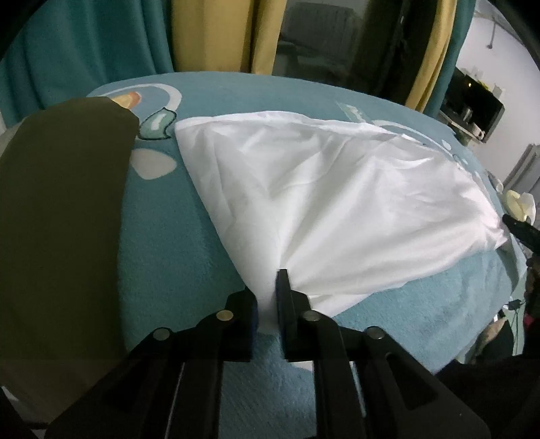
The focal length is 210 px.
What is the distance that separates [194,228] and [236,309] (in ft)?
0.270

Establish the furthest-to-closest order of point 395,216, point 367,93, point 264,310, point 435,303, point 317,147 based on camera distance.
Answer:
point 367,93 > point 317,147 > point 395,216 > point 435,303 > point 264,310

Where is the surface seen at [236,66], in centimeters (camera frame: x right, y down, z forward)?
(-7.6, -36.7, 39.7)

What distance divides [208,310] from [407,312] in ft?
0.477

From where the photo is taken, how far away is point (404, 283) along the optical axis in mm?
138

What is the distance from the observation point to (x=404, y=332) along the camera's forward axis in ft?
0.369

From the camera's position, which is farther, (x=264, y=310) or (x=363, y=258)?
(x=363, y=258)

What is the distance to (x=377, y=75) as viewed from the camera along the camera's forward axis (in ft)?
2.969

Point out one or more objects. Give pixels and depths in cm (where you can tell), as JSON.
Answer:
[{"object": "white garment", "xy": [338, 189], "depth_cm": 17.4}, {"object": "dark olive cloth", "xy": [61, 236]}, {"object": "teal blanket", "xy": [176, 243], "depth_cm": 13.8}]

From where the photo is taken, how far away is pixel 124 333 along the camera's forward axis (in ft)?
0.309

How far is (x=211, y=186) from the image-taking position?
0.500 feet

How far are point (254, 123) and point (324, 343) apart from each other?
23.6 centimetres

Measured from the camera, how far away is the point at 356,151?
8.69 inches

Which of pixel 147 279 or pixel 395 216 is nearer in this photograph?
pixel 147 279

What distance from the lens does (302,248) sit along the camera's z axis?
13.7cm

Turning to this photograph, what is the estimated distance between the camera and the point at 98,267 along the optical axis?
0.095m

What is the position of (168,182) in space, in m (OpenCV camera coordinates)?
(-0.090, -0.033, 0.169)

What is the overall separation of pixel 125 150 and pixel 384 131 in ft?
1.200
